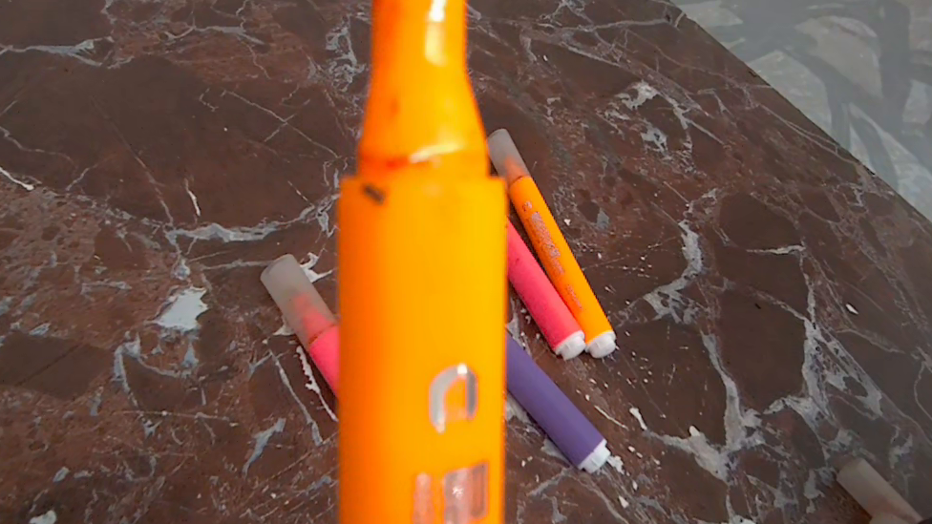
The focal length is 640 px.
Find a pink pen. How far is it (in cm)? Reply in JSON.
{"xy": [530, 279], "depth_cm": 30.2}
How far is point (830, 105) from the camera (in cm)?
62.6
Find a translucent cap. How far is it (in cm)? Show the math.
Location: (287, 282)
Endpoints: (273, 262), (319, 333)
Size in the image = sqrt((319 - 273)**2 + (333 - 262)**2) = 85 px
Physical size ~ 3.4 cm
Depth = focal length * physical size / size in the image = 640 * 3.4 / 85 = 25.6 cm
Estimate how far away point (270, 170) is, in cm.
30.4
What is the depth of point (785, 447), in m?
0.31
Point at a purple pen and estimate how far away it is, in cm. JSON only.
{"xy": [536, 393], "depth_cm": 26.1}
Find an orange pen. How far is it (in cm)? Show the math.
Location: (421, 207)
Endpoints: (341, 325), (505, 326)
Size in the image = sqrt((505 - 341)**2 + (326 - 325)**2) = 164 px
Physical size ~ 1.4 cm
Depth = focal length * physical size / size in the image = 640 * 1.4 / 164 = 5.5 cm
